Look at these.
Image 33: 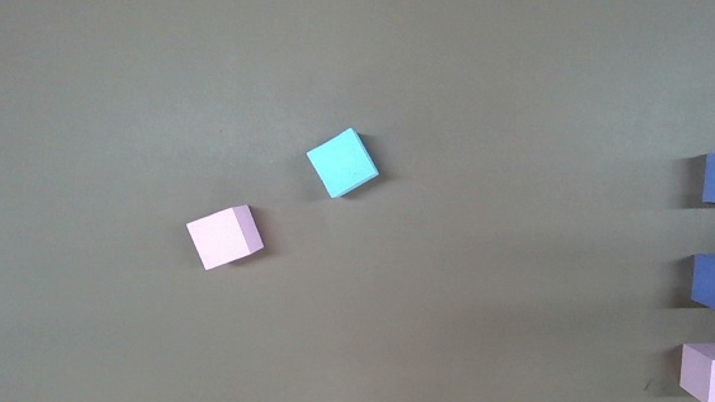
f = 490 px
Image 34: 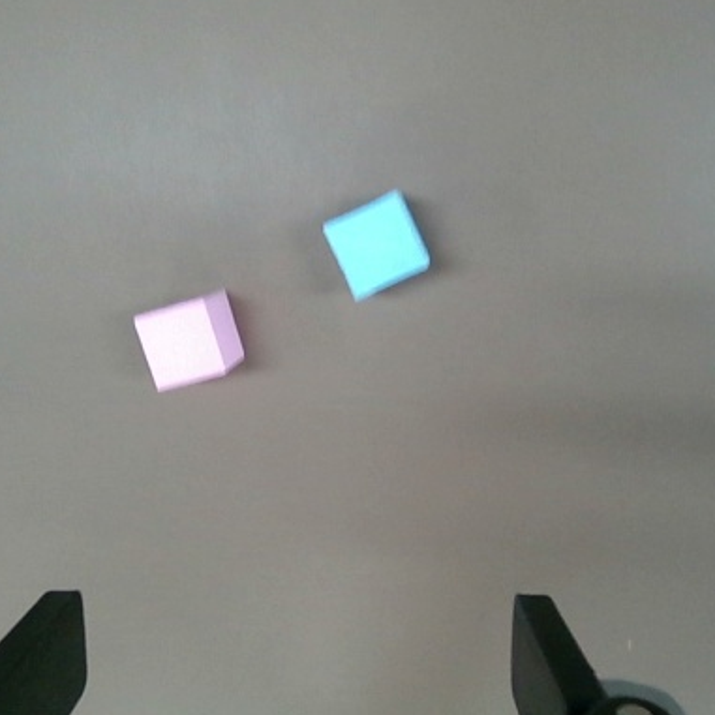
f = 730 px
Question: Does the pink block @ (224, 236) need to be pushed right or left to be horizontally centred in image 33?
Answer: right

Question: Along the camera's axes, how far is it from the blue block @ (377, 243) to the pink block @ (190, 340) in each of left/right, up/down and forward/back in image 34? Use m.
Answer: 0.146 m to the left, 0.071 m down and 0.036 m forward

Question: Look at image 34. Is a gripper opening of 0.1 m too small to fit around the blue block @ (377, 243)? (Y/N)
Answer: N

